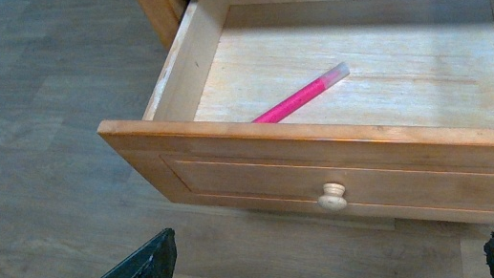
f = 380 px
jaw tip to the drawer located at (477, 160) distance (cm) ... 20.0
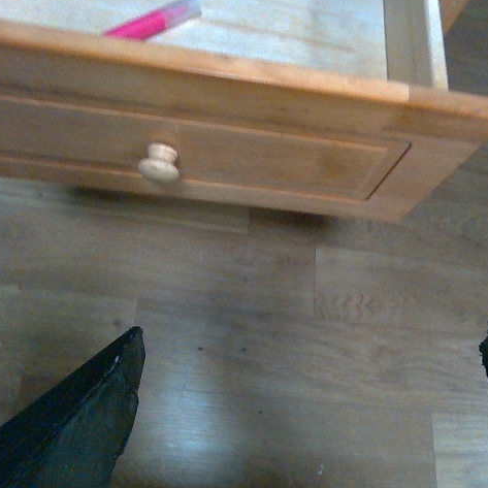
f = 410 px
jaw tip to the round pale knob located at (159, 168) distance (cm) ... 17.7
